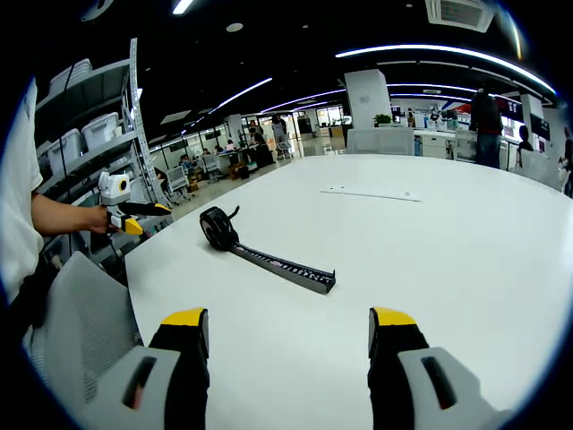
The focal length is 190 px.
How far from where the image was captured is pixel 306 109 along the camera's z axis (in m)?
5.19

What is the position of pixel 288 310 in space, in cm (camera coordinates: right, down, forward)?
(-0.2, 11.3, 22.1)

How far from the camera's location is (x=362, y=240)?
0.32 m

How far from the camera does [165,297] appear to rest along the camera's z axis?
0.27 metres

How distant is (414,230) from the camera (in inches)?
11.82

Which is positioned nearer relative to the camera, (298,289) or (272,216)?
(298,289)

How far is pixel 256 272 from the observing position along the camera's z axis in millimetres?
301

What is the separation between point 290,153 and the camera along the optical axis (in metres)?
5.29

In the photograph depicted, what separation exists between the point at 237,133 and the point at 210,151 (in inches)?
42.22

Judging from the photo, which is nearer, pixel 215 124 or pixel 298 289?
pixel 298 289

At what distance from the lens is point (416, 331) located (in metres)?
0.09

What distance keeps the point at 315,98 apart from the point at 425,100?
3.77m

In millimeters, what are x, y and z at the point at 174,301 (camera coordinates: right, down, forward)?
(-201, 140, 263)

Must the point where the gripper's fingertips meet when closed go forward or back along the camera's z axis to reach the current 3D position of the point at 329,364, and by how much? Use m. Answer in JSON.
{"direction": "forward", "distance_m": 0.021}

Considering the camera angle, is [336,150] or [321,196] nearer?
[321,196]

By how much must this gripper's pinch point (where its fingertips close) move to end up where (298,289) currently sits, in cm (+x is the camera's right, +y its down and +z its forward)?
(0.8, 3.4, 12.5)

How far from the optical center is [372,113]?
421.3cm

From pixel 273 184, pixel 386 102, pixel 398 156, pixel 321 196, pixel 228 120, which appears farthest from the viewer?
pixel 228 120

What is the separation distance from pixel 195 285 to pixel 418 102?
7103 millimetres

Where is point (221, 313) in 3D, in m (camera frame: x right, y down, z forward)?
(-0.096, 0.131, 0.231)

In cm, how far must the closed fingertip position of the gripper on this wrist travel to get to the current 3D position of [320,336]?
9.0

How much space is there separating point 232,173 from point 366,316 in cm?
476.4

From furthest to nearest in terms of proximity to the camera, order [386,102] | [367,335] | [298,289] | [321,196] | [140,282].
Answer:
[386,102], [321,196], [140,282], [298,289], [367,335]

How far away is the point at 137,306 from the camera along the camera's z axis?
0.25 metres

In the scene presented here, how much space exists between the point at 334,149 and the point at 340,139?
2.647 ft

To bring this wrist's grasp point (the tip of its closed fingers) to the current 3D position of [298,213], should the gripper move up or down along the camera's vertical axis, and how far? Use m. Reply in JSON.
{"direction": "up", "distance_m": 0.080}

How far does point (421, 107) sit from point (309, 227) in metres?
6.81
